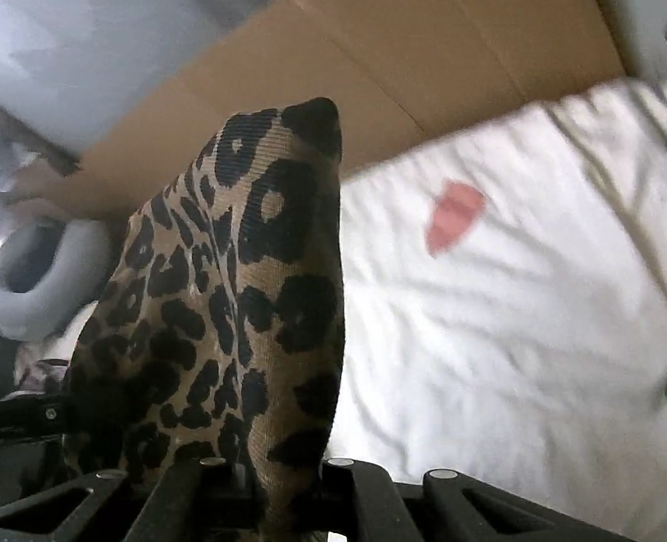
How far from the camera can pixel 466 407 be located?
0.298 meters

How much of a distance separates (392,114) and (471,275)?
208 millimetres

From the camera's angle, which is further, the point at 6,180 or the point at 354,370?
the point at 6,180

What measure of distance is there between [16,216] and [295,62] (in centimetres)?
67.3

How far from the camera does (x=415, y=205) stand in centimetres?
44.6

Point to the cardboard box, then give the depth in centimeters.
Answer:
(409,49), 40.1 centimeters

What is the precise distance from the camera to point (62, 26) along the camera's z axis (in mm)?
490

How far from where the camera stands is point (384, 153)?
1.748 feet

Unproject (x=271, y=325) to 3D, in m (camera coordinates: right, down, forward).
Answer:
(-0.011, 0.009, 0.081)

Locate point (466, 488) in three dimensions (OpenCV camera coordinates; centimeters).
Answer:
(2.6, 4.0, 8.1)

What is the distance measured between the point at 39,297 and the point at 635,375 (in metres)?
0.799

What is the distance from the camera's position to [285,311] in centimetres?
8.2

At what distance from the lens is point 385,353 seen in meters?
0.367

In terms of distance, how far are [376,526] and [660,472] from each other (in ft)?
0.752

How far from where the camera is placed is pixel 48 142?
0.683 metres

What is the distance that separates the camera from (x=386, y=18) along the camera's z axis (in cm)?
37.7

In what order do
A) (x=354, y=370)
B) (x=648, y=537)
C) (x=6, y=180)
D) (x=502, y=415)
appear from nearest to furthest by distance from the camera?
(x=648, y=537)
(x=502, y=415)
(x=354, y=370)
(x=6, y=180)

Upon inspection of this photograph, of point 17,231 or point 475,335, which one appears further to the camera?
point 17,231
